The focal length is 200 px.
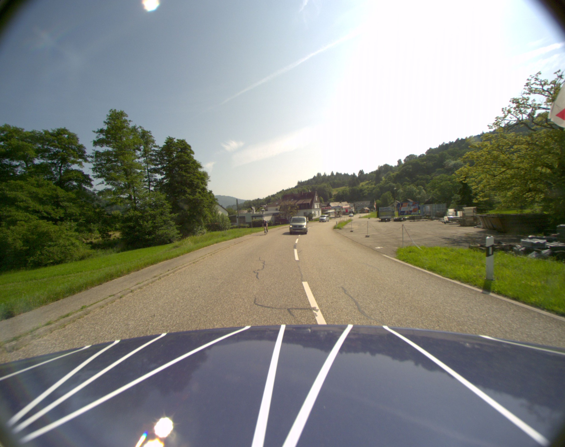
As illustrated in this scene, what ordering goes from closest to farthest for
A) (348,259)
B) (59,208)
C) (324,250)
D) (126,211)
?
(348,259), (324,250), (59,208), (126,211)

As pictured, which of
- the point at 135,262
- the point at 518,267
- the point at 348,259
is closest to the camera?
the point at 518,267

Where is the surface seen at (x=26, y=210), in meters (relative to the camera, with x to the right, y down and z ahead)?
(-26.62, -1.63, 20.54)

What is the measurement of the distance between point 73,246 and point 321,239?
2689 cm

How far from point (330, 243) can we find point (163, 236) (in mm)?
30243

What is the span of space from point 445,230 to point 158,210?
128ft

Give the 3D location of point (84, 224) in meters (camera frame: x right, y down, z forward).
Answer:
(-27.55, -0.20, 27.46)

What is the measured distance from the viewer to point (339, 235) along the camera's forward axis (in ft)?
65.2

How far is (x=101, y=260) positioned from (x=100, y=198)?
571 inches

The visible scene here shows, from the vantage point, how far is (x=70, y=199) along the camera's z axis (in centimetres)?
2443

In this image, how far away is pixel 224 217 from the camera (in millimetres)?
63896

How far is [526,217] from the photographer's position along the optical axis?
14.8m

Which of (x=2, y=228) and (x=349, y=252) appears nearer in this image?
(x=349, y=252)

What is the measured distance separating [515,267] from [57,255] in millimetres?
33354

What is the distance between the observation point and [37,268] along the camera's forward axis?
19.4 metres

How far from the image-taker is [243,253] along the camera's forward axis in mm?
10541

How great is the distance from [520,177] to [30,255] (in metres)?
41.7

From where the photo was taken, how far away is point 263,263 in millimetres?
7927

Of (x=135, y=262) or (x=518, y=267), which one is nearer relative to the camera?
(x=518, y=267)

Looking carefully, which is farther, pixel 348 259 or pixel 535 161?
pixel 535 161

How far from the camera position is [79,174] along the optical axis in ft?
81.1

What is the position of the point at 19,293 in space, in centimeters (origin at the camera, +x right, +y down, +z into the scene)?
(-1489, 378, 1117)

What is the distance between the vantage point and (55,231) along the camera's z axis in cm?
1951
